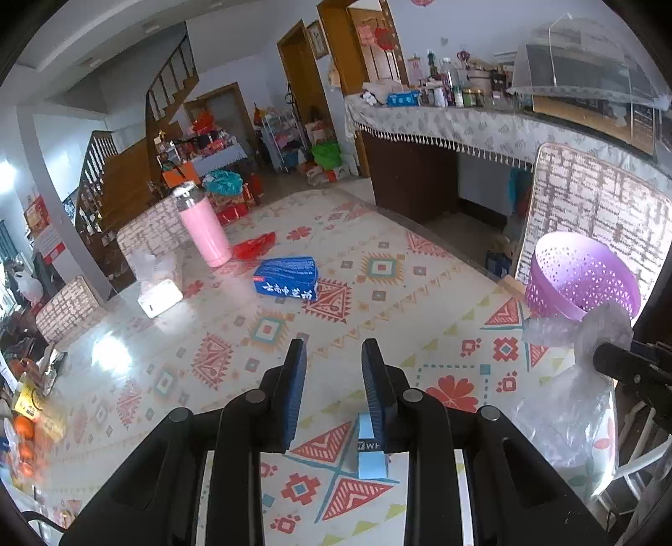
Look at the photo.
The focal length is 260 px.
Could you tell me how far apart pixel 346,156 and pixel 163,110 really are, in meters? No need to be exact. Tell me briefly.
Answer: The distance of pixel 346,156 from pixel 163,110 is about 3.6 metres.
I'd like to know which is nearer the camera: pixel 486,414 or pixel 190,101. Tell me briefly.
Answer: Weighing pixel 486,414 against pixel 190,101 for camera distance, the nearer is pixel 486,414.
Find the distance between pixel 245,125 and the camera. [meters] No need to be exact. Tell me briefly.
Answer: The camera sees pixel 245,125 at a depth of 3.9 metres.
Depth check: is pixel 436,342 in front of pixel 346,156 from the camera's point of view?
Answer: yes
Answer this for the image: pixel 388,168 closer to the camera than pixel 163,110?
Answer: yes
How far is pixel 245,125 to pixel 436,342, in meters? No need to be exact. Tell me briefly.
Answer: Going straight from pixel 245,125 to pixel 436,342 covers 5.0 metres.
